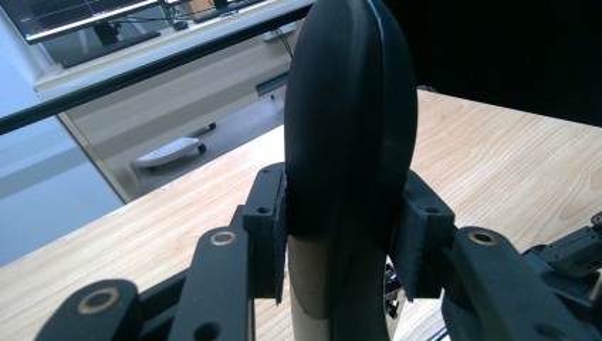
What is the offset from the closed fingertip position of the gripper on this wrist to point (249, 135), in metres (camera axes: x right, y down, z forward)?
(-0.355, -0.234, 1.918)

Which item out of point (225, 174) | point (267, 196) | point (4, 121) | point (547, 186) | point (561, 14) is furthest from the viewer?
point (561, 14)

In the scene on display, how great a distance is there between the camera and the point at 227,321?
0.160 feet

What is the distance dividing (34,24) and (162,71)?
32.93 inches

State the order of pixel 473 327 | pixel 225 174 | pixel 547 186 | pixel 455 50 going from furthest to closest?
pixel 455 50 → pixel 225 174 → pixel 547 186 → pixel 473 327

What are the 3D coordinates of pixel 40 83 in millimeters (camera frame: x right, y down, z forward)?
(-966, -321, 1130)

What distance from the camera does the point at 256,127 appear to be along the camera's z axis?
2113mm

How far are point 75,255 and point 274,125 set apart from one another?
5.495 feet

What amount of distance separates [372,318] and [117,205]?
1.574m

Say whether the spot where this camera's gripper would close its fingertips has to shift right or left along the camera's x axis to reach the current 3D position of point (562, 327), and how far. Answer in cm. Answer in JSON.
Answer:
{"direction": "right", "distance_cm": 3.0}

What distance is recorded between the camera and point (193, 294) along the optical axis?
0.179 ft

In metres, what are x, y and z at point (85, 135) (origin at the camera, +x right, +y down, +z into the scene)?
(-0.893, -0.142, 1.266)

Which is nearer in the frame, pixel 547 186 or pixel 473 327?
pixel 473 327

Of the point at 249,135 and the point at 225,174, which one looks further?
the point at 249,135

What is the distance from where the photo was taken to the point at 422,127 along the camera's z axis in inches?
19.37

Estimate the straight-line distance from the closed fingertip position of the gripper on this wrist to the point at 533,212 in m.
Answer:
0.302

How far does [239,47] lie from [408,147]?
1.552 meters

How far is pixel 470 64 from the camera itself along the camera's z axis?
49.69 inches

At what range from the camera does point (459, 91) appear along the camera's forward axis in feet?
4.509

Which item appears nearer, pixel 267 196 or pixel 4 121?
pixel 267 196

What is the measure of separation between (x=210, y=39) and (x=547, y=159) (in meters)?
1.086

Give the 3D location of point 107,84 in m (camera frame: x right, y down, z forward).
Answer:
(-0.620, -0.272, 0.975)

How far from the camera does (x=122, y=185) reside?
1.447 meters

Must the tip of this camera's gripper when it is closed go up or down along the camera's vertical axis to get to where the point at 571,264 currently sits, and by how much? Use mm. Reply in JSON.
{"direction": "down", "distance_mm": 63}

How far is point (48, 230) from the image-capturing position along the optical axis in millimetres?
1277

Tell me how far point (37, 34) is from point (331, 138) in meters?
1.866

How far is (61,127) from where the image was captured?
117.8 centimetres
